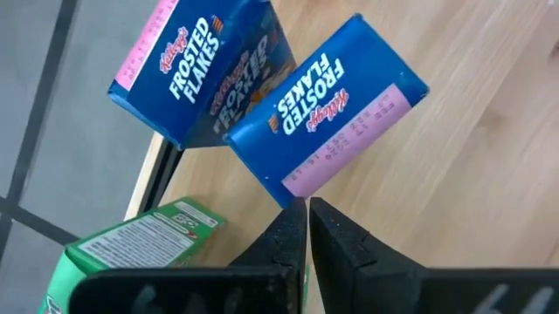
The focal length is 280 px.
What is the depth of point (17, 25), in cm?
128.6
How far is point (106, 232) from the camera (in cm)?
15.2
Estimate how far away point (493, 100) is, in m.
0.247
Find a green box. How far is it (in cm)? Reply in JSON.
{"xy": [140, 244], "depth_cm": 15.6}
